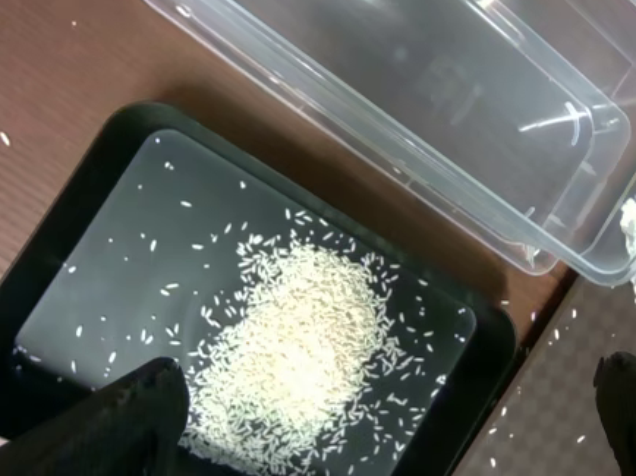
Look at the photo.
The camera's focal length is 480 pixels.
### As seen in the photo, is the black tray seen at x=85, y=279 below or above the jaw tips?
above

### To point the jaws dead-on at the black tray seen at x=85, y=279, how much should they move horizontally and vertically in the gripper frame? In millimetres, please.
175 mm to the left, 83 mm down

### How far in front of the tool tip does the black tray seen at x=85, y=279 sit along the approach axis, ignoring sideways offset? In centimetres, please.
15.8 cm

